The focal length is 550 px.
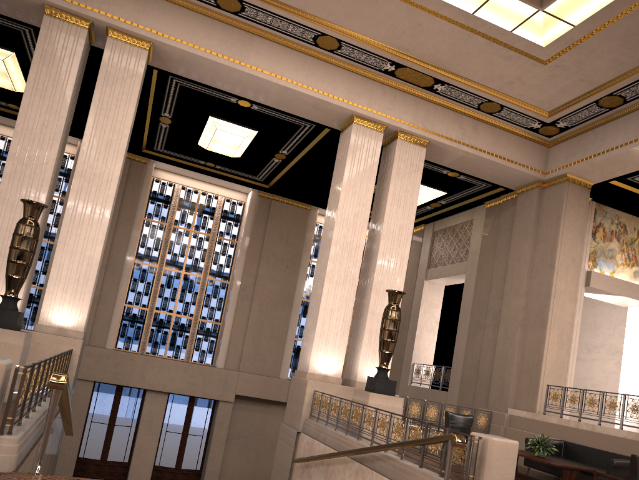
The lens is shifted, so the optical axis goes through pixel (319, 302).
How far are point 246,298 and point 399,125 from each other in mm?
7785

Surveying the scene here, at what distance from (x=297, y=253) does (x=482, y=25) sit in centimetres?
962

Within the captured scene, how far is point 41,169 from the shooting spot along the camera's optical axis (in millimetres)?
9122

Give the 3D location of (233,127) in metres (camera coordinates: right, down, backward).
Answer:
(-2.04, -4.15, -13.00)

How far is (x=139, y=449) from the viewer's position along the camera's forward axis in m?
15.6

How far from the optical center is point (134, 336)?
16.5 meters

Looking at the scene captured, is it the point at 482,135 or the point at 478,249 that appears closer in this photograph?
the point at 482,135

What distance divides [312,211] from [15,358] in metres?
11.9

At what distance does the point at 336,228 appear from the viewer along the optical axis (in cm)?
1091

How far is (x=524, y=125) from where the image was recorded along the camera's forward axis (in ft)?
39.8

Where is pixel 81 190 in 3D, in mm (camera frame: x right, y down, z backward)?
(-4036, -1911, -9321)

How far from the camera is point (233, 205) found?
17.7 meters

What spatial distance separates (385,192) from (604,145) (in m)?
4.49

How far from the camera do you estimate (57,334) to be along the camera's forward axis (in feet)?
29.7

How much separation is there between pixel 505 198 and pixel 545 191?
4.55 ft

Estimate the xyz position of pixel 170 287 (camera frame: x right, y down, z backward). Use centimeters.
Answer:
(-457, -47, -1689)

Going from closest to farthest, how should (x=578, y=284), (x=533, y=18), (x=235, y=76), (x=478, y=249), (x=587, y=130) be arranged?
(x=533, y=18), (x=235, y=76), (x=587, y=130), (x=578, y=284), (x=478, y=249)

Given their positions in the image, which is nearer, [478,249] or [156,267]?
[478,249]

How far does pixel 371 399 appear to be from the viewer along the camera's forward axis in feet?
30.3

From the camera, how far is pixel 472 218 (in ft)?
50.5

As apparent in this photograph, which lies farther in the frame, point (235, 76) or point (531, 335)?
point (531, 335)

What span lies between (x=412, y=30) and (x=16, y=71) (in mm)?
8665

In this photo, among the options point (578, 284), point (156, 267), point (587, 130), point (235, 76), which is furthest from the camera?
point (156, 267)
